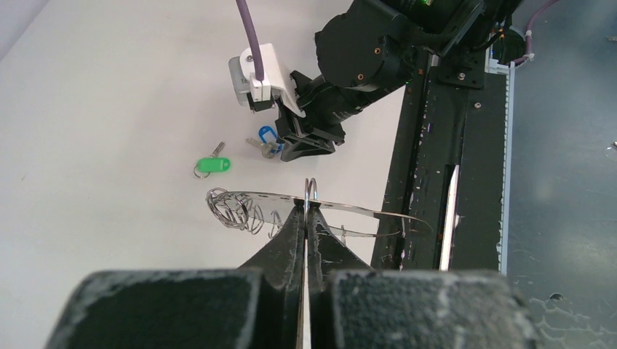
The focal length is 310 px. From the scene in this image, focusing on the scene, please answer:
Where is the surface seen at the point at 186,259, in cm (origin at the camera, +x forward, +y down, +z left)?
(41.1, 11.1, 16.3)

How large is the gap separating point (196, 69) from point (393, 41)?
0.397 metres

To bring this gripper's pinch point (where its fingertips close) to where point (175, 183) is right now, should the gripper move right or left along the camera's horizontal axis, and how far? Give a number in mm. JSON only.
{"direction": "left", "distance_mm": 194}

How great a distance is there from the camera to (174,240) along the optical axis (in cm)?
42.1

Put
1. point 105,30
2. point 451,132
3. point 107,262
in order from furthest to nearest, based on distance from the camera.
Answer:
point 105,30, point 451,132, point 107,262

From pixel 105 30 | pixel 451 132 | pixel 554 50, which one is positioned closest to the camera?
pixel 451 132

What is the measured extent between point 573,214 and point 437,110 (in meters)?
0.226

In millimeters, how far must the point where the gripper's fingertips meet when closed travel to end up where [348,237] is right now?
279

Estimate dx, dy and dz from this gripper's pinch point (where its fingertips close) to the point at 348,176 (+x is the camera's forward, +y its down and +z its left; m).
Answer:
(0.296, -0.017, -0.057)

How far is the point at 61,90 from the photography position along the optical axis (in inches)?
20.70

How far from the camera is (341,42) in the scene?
0.241m

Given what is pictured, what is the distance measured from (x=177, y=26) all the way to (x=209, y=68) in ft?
0.409

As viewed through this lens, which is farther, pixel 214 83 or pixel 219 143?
pixel 214 83

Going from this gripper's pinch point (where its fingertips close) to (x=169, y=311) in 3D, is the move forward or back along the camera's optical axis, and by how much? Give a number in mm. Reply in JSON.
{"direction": "back", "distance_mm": 118}

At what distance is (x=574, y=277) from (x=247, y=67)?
1.474ft

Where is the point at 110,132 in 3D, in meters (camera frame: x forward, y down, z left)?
(0.490, -0.068, 0.315)

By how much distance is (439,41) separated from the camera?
0.272 meters

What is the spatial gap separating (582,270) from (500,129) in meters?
0.206

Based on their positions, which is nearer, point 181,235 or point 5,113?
point 181,235

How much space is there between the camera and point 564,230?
15.75 inches

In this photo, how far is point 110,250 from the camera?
0.420 meters

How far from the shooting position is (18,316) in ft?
1.290

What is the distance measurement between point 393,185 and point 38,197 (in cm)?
51.5

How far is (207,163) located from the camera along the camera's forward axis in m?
0.453

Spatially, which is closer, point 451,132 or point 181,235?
point 181,235

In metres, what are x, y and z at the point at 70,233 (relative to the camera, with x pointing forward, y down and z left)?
(0.431, 0.080, 0.335)

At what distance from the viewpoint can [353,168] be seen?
0.450 metres
